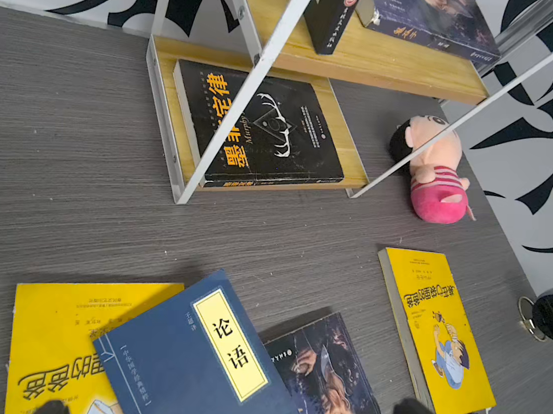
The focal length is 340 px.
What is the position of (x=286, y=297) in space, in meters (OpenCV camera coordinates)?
(0.009, 0.102, 0.403)

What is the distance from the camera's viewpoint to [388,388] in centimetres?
43.1

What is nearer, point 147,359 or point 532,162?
point 147,359

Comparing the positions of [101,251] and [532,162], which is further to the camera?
[532,162]

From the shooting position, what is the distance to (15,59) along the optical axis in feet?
1.112

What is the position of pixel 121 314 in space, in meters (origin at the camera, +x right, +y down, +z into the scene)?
(-0.139, 0.090, 0.279)

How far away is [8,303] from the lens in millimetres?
247

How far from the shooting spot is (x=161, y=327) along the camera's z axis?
28.2cm

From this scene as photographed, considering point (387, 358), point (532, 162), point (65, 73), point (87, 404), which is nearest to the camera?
point (87, 404)

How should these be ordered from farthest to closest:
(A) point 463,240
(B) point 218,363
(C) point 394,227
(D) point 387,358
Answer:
(A) point 463,240 → (C) point 394,227 → (D) point 387,358 → (B) point 218,363

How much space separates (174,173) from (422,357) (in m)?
0.382

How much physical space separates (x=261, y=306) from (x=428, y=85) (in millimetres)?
260

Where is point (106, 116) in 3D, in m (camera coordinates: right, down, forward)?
(-0.198, -0.098, 0.372)

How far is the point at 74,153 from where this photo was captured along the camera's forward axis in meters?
0.331

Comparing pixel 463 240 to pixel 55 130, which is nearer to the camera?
pixel 55 130

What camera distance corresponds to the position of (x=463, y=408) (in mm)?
461

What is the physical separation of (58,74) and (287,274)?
13.61 inches

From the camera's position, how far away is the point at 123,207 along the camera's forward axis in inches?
13.26

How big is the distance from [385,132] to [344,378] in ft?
1.480

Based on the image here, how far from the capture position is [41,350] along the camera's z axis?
9.15 inches

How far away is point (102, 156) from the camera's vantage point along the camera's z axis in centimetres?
34.9

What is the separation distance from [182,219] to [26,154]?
16.7cm

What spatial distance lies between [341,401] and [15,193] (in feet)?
1.268
